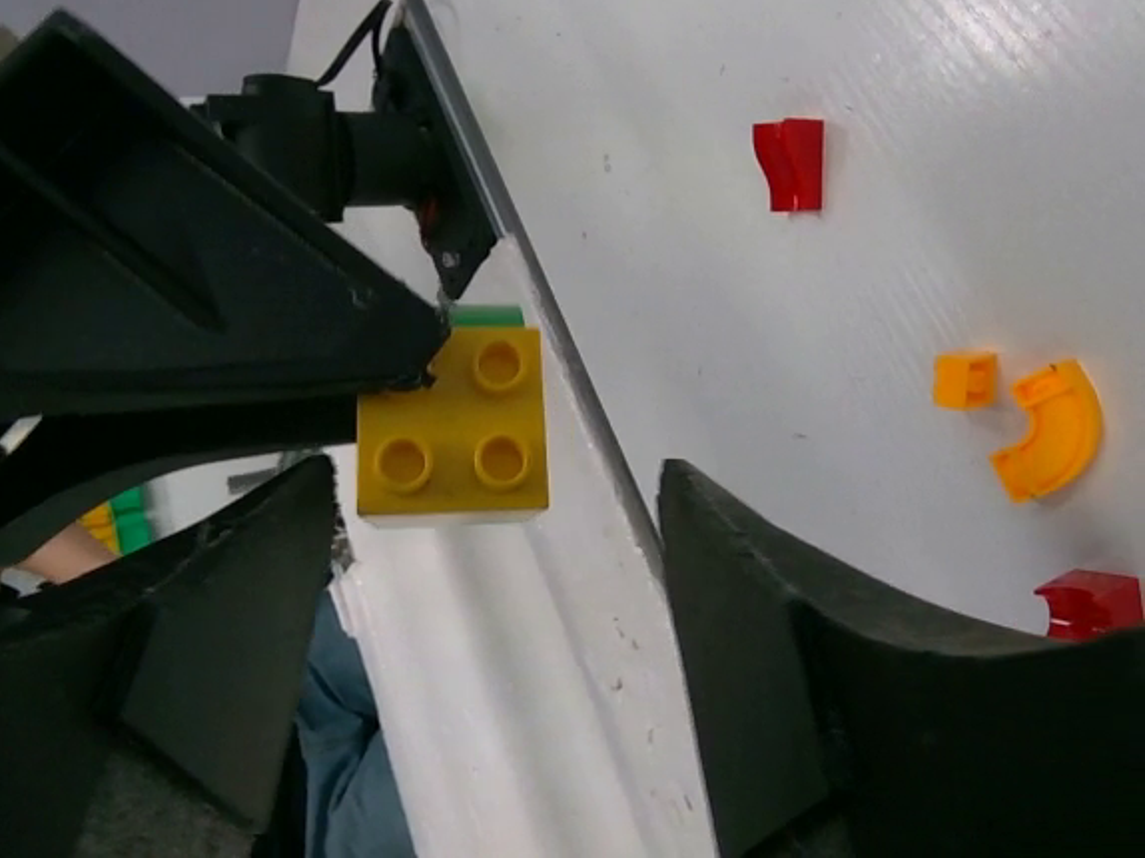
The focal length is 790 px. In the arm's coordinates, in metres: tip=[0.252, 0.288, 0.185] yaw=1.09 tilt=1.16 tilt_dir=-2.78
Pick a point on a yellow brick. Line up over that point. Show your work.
Yellow brick: at (459, 443)
Where the gripper would land: (990, 376)
Error right in the image ≈ 0.015 m (measured parallel to the ground, though from here the point appears left of the landing spot)
Error up in the image ≈ 0.012 m (measured parallel to the ground, though from here the point appears below the landing spot)
Image right, in the arm's axes = (cos(yaw), sin(yaw)) = (cos(1.09), sin(1.09)) = (0.462, 0.887)
Image up, in the arm's axes = (-sin(yaw), cos(yaw)) = (-0.887, 0.462)
Move = error right × image right + error up × image up = 0.015 × (0.462, 0.887) + 0.012 × (-0.887, 0.462) = (-0.004, 0.019) m
Target = tip + move = (0.252, 0.288) + (-0.004, 0.019) = (0.248, 0.307) m
Distance to move = √((-0.004)² + 0.019²) = 0.019 m
Already lined up (within 0.02 m)? 0.019 < 0.02, so yes
